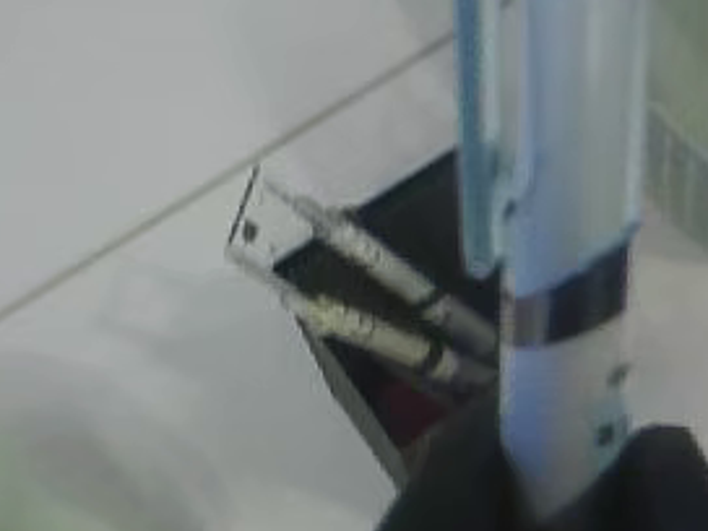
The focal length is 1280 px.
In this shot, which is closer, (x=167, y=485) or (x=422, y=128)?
(x=167, y=485)

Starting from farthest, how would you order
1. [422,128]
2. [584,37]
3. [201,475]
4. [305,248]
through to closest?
[422,128] > [201,475] > [305,248] > [584,37]

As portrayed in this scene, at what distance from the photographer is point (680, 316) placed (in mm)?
476

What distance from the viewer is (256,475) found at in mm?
476

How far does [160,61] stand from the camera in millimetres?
562

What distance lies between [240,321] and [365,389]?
0.465 ft

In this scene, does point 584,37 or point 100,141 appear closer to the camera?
point 584,37

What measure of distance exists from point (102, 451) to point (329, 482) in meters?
0.084

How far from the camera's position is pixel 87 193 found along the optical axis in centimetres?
53.9

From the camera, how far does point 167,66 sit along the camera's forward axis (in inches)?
22.08

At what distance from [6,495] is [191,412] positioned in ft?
0.253

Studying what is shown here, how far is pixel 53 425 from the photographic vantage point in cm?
49.7

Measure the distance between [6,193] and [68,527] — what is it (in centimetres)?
17.0

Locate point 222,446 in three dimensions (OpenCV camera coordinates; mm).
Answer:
(-47, 65, 483)

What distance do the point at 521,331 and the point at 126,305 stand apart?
16.75 inches

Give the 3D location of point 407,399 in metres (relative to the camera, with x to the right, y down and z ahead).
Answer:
(0.015, 0.038, 0.366)

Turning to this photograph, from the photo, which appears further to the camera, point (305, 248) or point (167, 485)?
point (167, 485)

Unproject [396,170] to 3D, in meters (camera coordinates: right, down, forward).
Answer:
(0.017, -0.039, 0.522)

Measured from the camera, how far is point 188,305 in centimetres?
51.0

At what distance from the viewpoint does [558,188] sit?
9.4 centimetres

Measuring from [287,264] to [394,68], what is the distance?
0.592 ft

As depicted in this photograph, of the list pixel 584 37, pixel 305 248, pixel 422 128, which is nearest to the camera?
pixel 584 37

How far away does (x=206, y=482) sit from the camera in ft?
1.569
